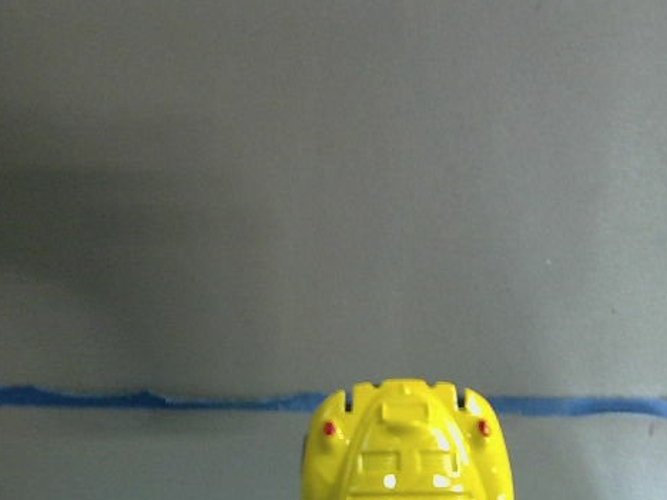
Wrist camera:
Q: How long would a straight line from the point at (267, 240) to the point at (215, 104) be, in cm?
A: Around 5.4cm, point to point.
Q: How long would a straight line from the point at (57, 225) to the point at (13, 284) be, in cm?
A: Around 3.0cm, point to point.
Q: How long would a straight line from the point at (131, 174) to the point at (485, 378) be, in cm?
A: Around 16.4cm, point to point.
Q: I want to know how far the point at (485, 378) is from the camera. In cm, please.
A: It's about 27.6cm away.
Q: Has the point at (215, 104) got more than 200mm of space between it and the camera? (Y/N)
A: Y
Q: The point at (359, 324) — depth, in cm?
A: That's 26.6cm.
